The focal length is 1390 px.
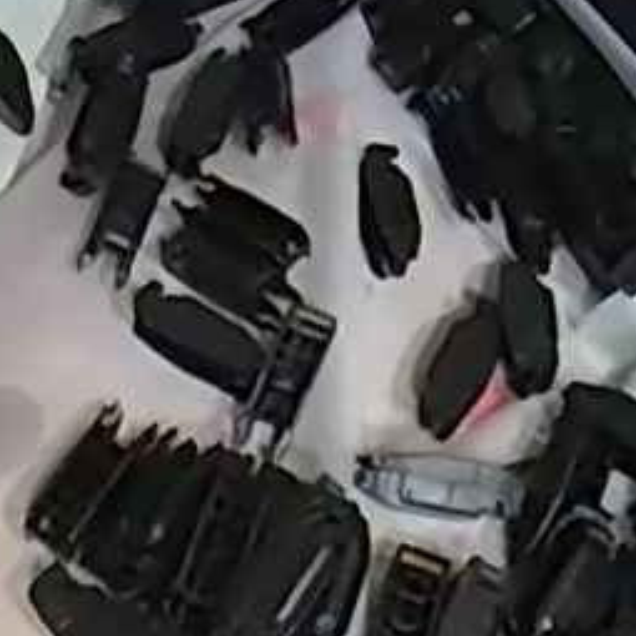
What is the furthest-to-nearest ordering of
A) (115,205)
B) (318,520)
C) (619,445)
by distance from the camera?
1. (115,205)
2. (619,445)
3. (318,520)

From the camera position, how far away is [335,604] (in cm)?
39.1

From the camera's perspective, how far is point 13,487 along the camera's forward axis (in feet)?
1.380

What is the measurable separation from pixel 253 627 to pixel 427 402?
10.5cm

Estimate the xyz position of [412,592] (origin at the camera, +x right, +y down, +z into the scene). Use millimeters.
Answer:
(27, 79, 406)

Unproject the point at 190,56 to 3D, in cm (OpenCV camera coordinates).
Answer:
(-4.7, -9.7, 50.8)

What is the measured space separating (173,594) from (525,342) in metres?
0.141

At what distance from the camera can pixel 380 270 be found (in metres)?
0.477

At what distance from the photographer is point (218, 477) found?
1.300ft

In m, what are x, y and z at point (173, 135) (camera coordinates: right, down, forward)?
(-0.052, -0.065, 0.492)

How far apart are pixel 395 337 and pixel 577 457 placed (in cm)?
7.8

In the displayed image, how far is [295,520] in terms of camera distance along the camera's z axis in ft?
1.252

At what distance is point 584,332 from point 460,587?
105mm

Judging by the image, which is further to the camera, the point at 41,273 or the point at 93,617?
the point at 41,273

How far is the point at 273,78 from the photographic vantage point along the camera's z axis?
1.672 ft

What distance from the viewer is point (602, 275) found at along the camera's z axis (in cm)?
45.9

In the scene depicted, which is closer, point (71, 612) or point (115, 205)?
point (71, 612)

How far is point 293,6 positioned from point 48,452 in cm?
20.3

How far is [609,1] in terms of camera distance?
1.730 ft

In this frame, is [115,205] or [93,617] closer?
[93,617]

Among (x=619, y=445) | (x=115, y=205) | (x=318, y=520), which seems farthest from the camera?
(x=115, y=205)

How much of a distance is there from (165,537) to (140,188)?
0.139 m

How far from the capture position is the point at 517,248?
0.476 meters
